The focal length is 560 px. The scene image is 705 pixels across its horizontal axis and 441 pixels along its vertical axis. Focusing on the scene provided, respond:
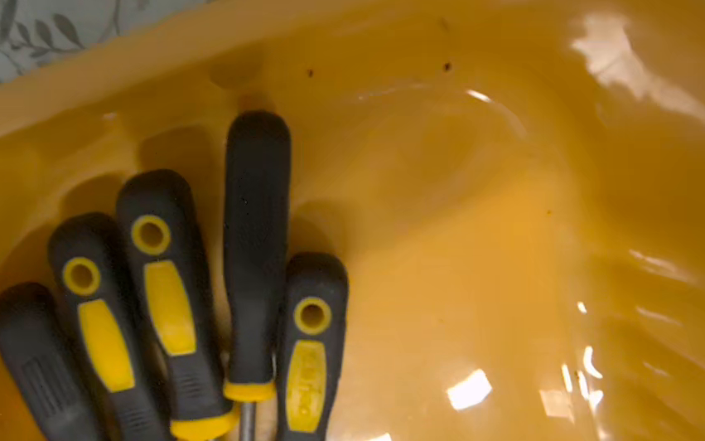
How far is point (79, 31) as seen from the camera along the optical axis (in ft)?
0.414

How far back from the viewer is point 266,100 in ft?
0.418

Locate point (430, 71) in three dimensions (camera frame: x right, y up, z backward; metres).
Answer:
(0.017, 0.032, -0.130)

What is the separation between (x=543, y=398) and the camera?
15.3 centimetres

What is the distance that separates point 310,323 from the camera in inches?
5.02

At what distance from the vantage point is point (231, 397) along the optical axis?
0.127 metres

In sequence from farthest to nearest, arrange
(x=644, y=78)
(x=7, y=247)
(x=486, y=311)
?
(x=486, y=311)
(x=7, y=247)
(x=644, y=78)

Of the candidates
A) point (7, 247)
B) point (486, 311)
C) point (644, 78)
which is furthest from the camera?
point (486, 311)

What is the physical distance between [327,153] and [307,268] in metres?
0.026

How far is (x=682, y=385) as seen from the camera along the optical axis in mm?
131

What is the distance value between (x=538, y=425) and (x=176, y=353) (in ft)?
0.319

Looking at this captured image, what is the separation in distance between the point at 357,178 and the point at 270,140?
0.028 metres

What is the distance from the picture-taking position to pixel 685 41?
0.084 meters

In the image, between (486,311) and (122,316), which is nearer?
(122,316)

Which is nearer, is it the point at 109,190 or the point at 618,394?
the point at 109,190

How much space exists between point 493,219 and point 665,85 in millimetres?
52

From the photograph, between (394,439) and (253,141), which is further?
(394,439)

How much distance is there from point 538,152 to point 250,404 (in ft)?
0.299

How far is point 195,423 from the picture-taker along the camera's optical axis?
0.131m

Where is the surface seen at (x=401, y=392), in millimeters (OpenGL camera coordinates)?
(12, -42, -149)

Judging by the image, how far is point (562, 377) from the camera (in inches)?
5.98

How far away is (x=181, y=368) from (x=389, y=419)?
0.057 meters

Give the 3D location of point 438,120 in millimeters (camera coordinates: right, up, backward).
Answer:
(19, 22, -135)
